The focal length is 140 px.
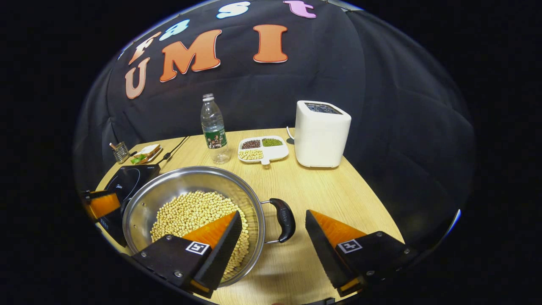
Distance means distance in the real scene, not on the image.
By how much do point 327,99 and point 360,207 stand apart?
595 millimetres

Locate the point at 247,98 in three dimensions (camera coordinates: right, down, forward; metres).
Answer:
(-0.114, -0.305, 0.578)

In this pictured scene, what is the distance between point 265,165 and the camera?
1.219 feet

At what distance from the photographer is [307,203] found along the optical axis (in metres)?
0.257

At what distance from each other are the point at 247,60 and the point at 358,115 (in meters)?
0.677

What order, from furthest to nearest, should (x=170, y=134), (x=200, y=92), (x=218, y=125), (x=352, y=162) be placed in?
1. (x=352, y=162)
2. (x=170, y=134)
3. (x=200, y=92)
4. (x=218, y=125)

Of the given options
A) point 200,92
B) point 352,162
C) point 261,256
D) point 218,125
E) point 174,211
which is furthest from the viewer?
point 352,162

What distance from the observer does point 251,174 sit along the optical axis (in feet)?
1.119

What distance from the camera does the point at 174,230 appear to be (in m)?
0.161

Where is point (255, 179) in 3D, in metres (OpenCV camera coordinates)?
(-0.041, 0.066, 0.325)

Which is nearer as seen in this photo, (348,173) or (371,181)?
(348,173)

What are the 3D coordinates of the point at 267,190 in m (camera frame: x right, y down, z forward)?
(-0.010, 0.088, 0.292)

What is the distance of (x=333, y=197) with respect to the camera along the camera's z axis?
26.4 cm

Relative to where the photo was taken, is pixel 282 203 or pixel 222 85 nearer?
pixel 282 203

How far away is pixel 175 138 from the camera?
0.571m

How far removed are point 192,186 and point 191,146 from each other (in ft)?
0.999

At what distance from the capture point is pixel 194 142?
1.701 ft

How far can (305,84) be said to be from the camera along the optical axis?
0.556m

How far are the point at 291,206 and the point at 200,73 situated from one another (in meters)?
0.695

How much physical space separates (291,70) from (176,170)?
0.632 meters

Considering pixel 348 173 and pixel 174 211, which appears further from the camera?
pixel 348 173

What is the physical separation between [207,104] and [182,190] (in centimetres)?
23.9

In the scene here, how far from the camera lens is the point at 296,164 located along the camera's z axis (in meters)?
0.373
